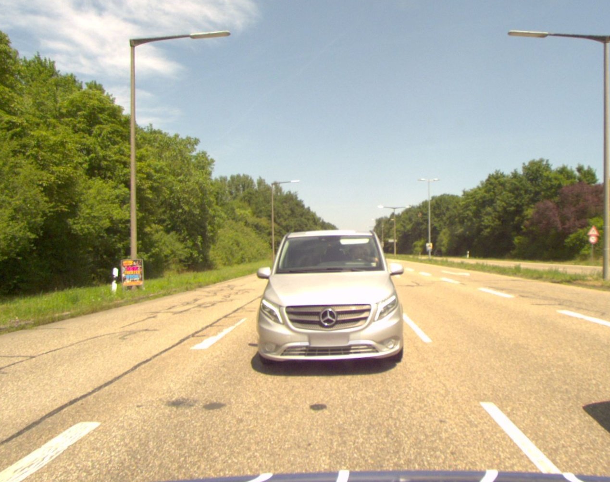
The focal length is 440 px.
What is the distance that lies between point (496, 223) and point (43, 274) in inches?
2256

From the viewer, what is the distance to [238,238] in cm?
5256

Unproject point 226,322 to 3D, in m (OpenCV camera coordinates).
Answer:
(-1.76, 1.91, 10.38)

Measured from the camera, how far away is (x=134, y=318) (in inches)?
449

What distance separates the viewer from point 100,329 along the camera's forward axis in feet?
32.6

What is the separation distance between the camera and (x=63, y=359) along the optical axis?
732cm

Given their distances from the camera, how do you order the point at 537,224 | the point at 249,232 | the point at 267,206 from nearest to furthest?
the point at 537,224 → the point at 249,232 → the point at 267,206

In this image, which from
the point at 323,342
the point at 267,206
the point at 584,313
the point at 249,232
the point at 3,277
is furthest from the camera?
the point at 267,206

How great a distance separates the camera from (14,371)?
6742 millimetres

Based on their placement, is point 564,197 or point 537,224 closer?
point 564,197

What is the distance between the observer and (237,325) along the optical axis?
1002cm

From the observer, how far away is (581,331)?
25.4 ft

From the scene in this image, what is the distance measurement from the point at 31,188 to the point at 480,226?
6164 cm

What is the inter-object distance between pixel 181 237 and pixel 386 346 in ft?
98.4

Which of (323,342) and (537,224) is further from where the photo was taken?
(537,224)

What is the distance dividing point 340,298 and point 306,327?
22.8 inches

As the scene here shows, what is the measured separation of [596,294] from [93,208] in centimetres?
1903

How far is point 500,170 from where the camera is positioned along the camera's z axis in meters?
65.3

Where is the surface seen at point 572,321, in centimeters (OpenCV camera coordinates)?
(580, 173, 886)

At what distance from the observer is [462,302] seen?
12525 millimetres

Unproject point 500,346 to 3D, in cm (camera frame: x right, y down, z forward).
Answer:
(325, 174, 688)

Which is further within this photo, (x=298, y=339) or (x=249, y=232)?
(x=249, y=232)

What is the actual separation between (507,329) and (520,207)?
178 feet
